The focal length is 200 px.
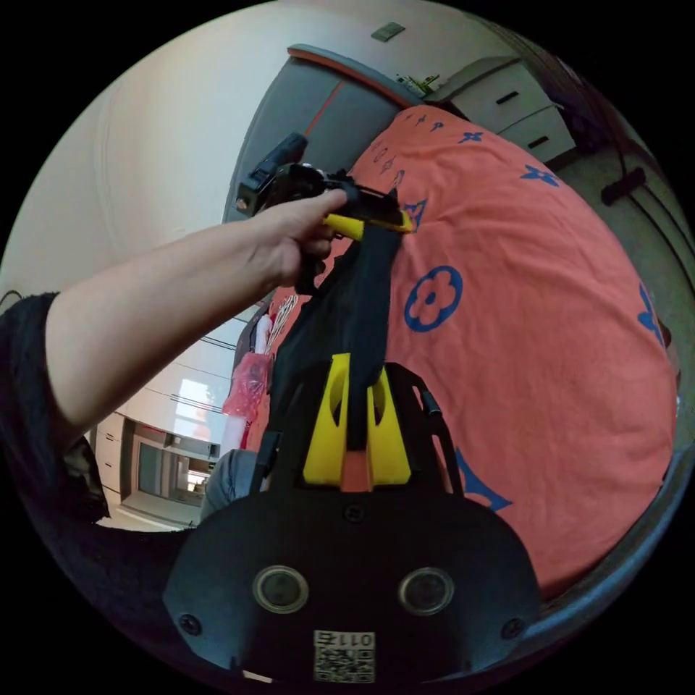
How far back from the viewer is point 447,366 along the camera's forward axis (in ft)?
0.62

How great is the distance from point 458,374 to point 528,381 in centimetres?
6.7

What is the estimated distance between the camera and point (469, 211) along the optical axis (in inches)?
7.51

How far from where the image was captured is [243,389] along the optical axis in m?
1.03

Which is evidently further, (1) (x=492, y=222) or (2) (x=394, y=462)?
(1) (x=492, y=222)

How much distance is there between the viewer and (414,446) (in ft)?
0.22

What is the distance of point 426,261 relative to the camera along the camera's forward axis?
0.25 metres

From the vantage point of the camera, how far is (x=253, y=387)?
1.04 m

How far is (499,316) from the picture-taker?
15.0 centimetres

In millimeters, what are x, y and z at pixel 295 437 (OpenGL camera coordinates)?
(-20, -30, -71)

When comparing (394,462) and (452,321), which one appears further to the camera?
(452,321)

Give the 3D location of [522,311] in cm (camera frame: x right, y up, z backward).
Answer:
(14.4, 3.7, -13.1)

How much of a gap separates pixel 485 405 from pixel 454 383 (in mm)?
39

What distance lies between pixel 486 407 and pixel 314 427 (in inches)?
5.78

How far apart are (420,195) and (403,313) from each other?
0.772 ft

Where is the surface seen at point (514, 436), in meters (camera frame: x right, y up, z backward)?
(0.126, -0.062, -0.118)

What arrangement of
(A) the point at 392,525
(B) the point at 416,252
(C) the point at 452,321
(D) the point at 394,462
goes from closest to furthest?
(A) the point at 392,525, (D) the point at 394,462, (C) the point at 452,321, (B) the point at 416,252

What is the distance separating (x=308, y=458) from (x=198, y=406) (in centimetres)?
361.1

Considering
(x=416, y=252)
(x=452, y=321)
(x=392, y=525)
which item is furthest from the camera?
(x=416, y=252)

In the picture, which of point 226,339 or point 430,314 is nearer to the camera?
point 430,314

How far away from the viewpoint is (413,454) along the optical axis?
6.5cm

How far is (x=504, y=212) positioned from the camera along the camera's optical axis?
0.15 m

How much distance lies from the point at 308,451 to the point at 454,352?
17.1 cm
